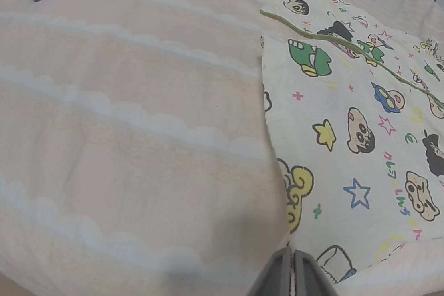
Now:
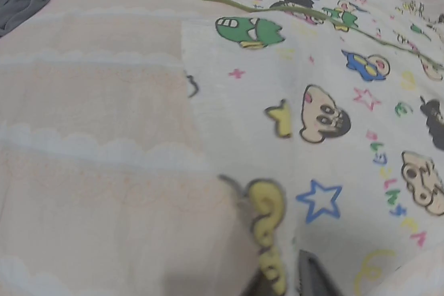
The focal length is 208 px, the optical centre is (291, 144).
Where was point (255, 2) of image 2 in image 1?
[304, 25]
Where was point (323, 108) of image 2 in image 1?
[360, 126]
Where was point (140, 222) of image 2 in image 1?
[227, 195]
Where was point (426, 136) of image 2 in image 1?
[424, 162]
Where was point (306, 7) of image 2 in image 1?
[346, 39]
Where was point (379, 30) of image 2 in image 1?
[399, 67]
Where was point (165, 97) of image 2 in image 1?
[243, 100]
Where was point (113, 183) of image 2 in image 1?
[203, 162]
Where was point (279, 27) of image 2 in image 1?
[330, 59]
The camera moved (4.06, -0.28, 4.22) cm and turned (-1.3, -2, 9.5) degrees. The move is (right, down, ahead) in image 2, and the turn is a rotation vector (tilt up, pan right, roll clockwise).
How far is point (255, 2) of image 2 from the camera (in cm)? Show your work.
In image 1: (304, 25)
Lens distortion: too large to triangulate
Depth by eye ≈ 20.2 cm
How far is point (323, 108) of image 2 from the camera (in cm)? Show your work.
In image 1: (360, 126)
Lens distortion: small
With the camera's turn undone = (360, 126) rotated by (1.3, 2, -9.5) degrees = (364, 109)
Disparity in x = 364 - 323 = 41 px
Pixels from centre = 364 - 291 = 73 px
Depth = (focal length × move right - pixels from centre × move ahead) / disparity = (208 × 4.06 - 73 × 4.22) / 41 = (844.48 - 308.06) / 41 = 536.42 / 41 = 13.1 cm
